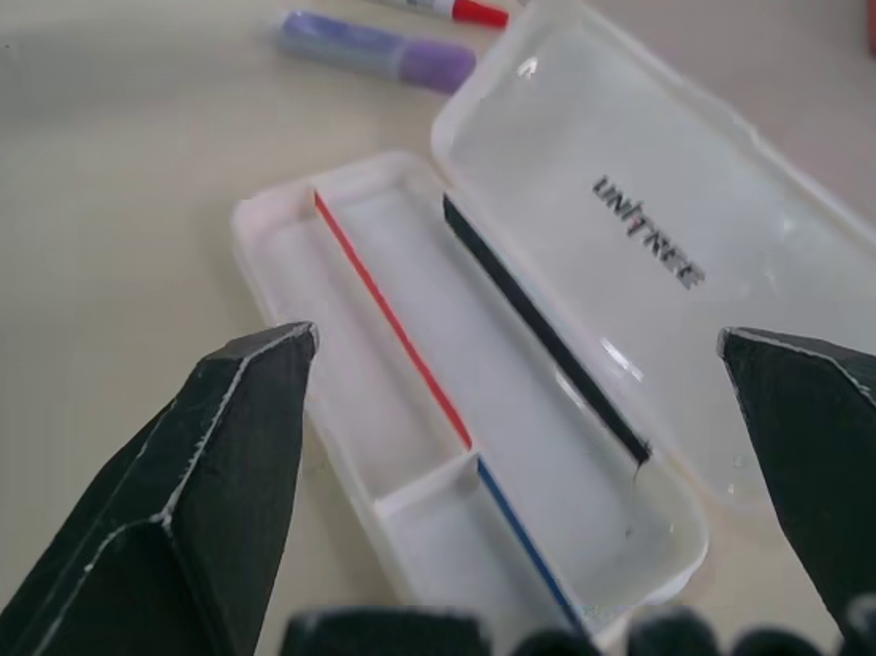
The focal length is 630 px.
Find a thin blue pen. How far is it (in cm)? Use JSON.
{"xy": [520, 533], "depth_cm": 18.8}
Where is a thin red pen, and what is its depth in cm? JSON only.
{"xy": [390, 314], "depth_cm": 23.0}
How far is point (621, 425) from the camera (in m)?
0.210
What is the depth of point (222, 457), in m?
0.067
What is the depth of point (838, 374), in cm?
7.4
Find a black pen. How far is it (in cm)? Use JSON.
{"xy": [540, 330], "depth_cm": 23.0}
